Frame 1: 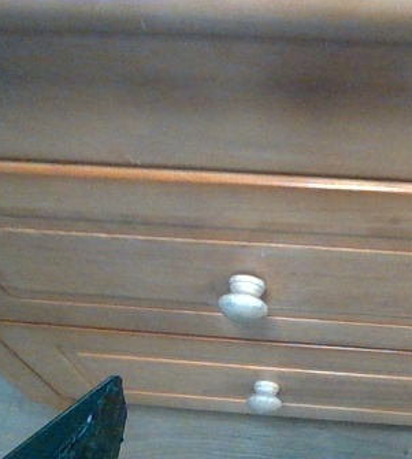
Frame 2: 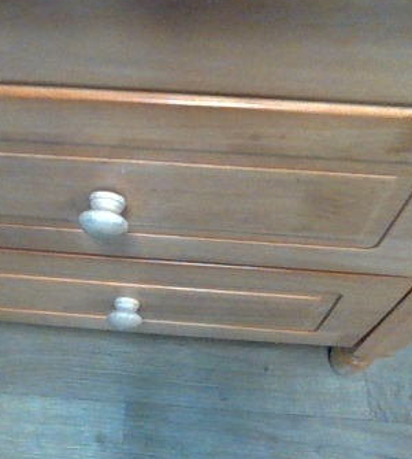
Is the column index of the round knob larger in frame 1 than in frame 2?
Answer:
yes
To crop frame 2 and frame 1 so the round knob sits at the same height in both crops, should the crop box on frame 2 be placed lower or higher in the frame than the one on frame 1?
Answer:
higher
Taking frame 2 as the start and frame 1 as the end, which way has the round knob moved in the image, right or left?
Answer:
right
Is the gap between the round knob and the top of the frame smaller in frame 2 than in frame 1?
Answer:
yes
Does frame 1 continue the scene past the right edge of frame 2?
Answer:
no
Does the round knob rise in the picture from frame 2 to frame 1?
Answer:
no
